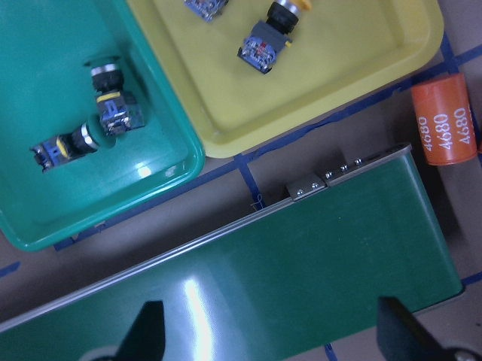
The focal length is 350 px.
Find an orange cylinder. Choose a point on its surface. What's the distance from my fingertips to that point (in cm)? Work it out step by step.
Where the fingertips would meet: at (268, 306), depth ≈ 16.0 cm
Orange cylinder: at (440, 99), depth ≈ 32.2 cm
Forward = object depth - fingertip depth = 32.2 - 16.0 = 16.2 cm
Right of the fingertips ≈ 17.1 cm
Down from the fingertips ≈ -13.2 cm
Straight-line distance = √(forward² + right² + down²) = √(16.2² + 17.1² + (-13.2)²) = 27.0 cm
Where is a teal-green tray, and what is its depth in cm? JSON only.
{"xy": [50, 37], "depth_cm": 36.0}
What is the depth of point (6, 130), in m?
0.387
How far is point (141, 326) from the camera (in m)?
0.123
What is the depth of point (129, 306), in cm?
35.4
